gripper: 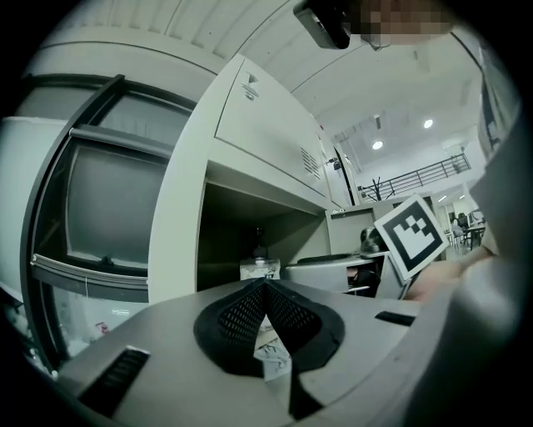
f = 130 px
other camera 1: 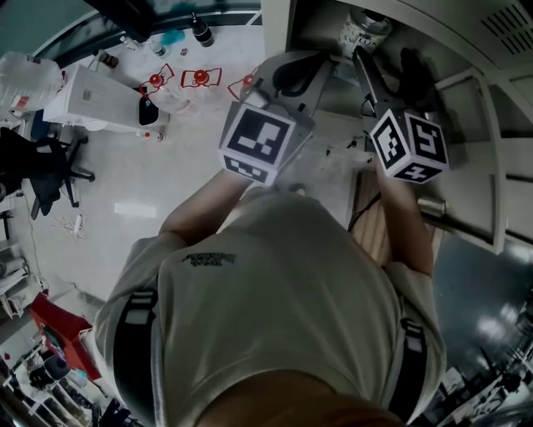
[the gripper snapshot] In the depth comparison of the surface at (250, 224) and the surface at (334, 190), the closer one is the surface at (334, 190).
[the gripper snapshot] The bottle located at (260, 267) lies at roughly 185mm from the camera.
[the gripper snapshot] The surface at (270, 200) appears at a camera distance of 176mm.
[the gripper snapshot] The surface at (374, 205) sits 205mm from the camera.
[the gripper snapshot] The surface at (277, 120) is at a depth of 207mm.
